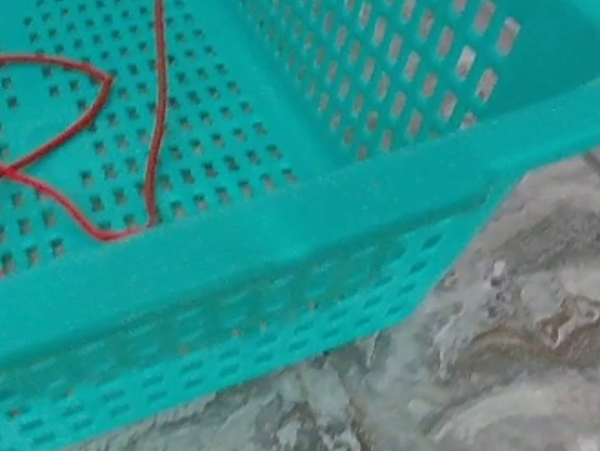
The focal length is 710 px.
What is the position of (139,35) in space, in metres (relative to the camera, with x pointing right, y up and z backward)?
(-0.075, 0.088, -0.339)

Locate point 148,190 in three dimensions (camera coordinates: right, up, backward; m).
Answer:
(-0.056, 0.013, -0.265)

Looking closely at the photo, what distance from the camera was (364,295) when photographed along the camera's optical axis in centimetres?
18.8

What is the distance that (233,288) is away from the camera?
11.3 cm

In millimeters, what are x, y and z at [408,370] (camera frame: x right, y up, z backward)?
(34, -45, -220)

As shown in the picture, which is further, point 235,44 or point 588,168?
point 235,44

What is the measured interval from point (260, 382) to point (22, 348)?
4.79 inches

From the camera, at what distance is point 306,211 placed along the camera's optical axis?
12.0 cm

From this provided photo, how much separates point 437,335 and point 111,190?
0.433ft

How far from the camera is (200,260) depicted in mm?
114

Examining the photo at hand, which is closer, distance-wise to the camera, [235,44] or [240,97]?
[240,97]

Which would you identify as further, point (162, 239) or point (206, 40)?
point (206, 40)

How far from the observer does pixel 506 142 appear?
0.133 metres

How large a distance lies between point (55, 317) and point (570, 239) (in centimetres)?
20.3

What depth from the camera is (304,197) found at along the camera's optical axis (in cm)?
12.2

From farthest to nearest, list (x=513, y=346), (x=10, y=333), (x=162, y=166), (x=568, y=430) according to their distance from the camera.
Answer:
1. (x=162, y=166)
2. (x=513, y=346)
3. (x=568, y=430)
4. (x=10, y=333)

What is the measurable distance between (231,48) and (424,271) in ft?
0.591

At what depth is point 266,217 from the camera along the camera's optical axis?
0.120 m

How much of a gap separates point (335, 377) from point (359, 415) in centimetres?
1.5

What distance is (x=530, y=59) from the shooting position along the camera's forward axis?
0.179 meters

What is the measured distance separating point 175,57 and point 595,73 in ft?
0.699

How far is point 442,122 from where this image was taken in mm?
216

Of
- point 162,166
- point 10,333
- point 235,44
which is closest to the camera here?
point 10,333
